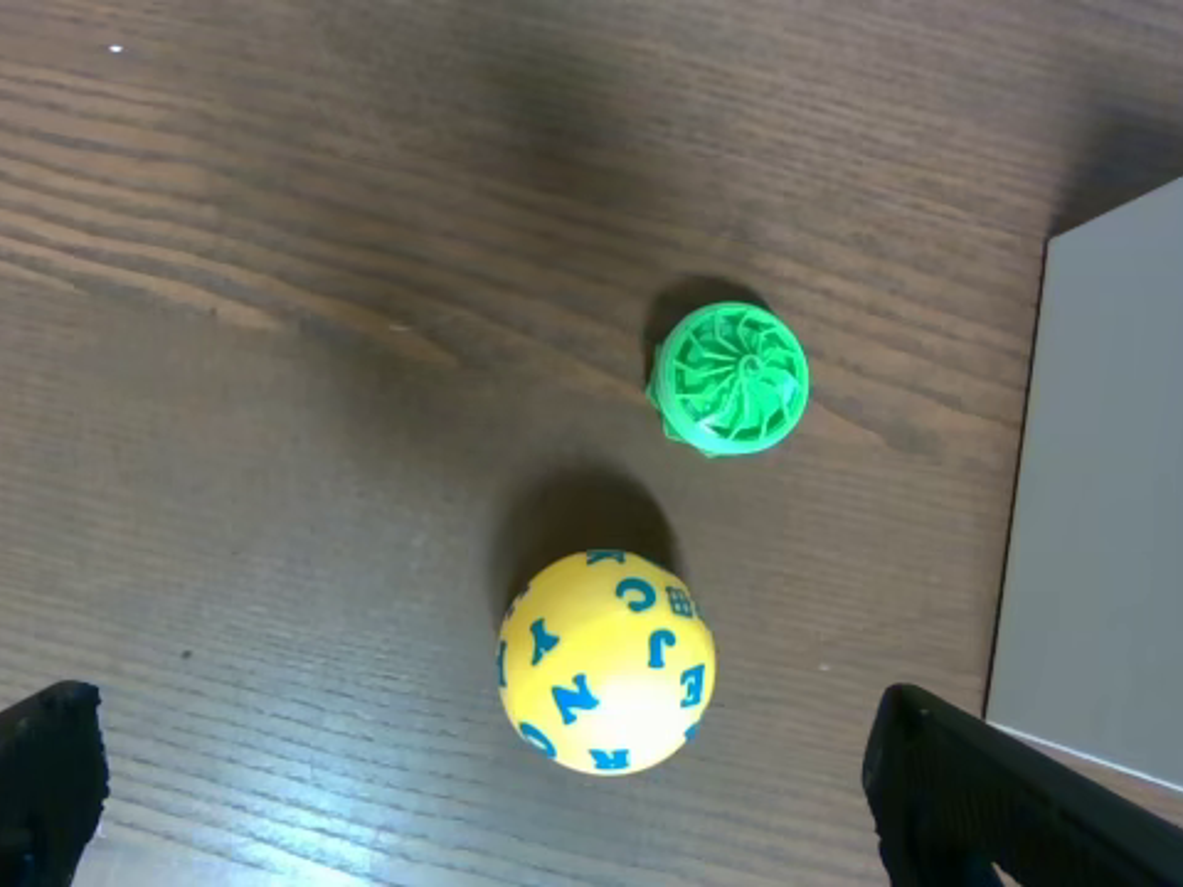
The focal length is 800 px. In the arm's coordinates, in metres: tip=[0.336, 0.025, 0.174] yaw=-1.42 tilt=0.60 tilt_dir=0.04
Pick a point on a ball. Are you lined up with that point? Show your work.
Ball: at (609, 664)
Spot straight below the gripper: (430, 618)
Error right in the image ≈ 0.047 m
Error up in the image ≈ -0.007 m
Image right, in the arm's axes = (cos(yaw), sin(yaw)) = (cos(-1.42), sin(-1.42)) = (0.150, -0.989)
Image up, in the arm's axes = (-sin(yaw), cos(yaw)) = (0.989, 0.150)
Move = error right × image right + error up × image up = 0.047 × (0.150, -0.989) + (-0.007) × (0.989, 0.150) = (0.000, -0.048) m
New position = tip + move = (0.336, 0.025) + (0.000, -0.048) = (0.336, -0.023) m
Distance to move = √(0.000² + (-0.048)²) = 0.048 m
Lined up (within 0.02 m)? 0.048 ≥ 0.02, so no
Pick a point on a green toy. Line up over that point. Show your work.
Green toy: at (733, 380)
Spot straight below the gripper: (430, 618)
Error right in the image ≈ 0.097 m
Error up in the image ≈ 0.079 m
Image right, in the arm's axes = (cos(yaw), sin(yaw)) = (cos(-1.42), sin(-1.42)) = (0.150, -0.989)
Image up, in the arm's axes = (-sin(yaw), cos(yaw)) = (0.989, 0.150)
Move = error right × image right + error up × image up = 0.097 × (0.150, -0.989) + 0.079 × (0.989, 0.150) = (0.093, -0.084) m
New position = tip + move = (0.336, 0.025) + (0.093, -0.084) = (0.429, -0.059) m
Distance to move = √(0.093² + (-0.084)²) = 0.125 m
Lined up to begin with (within 0.02 m)? 0.125 ≥ 0.02, so no
